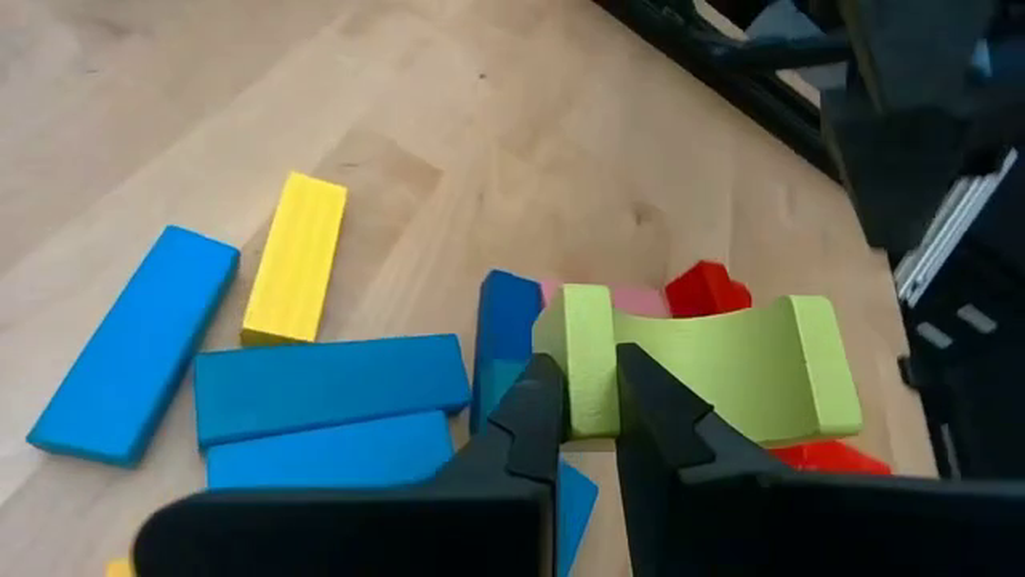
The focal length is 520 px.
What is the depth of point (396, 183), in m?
0.25
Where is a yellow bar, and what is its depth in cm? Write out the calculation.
Location: (293, 274)
Edges: (263, 257), (328, 272)
Apparent size = √((328 − 263)² + (272 − 257)²) = 67 px
Physical size ≈ 2.3 cm
Depth = focal length × physical size ÷ apparent size = 520 × 2.3 ÷ 67 = 17.9 cm
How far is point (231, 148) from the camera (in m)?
0.22
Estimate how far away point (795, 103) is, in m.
0.50
